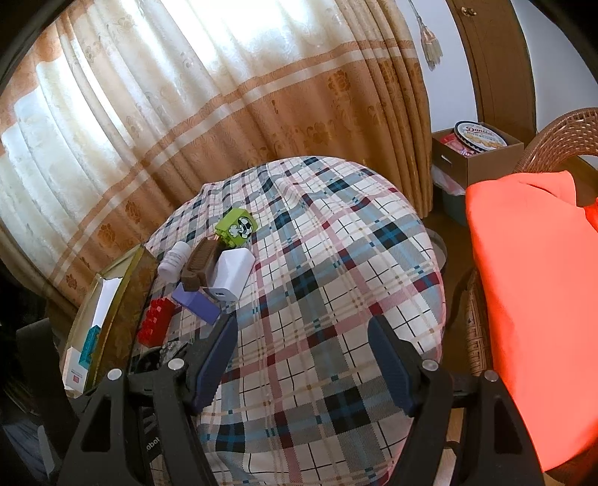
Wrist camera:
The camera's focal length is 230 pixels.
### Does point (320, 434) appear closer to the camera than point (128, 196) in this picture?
Yes.

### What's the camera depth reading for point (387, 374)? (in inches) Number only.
3.2

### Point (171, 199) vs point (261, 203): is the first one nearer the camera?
No.

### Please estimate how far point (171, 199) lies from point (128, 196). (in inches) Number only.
6.5

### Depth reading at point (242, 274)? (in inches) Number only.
8.7

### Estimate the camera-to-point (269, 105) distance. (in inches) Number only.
20.6

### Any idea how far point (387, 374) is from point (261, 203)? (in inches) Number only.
11.4

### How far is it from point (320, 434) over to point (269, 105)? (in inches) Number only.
26.4

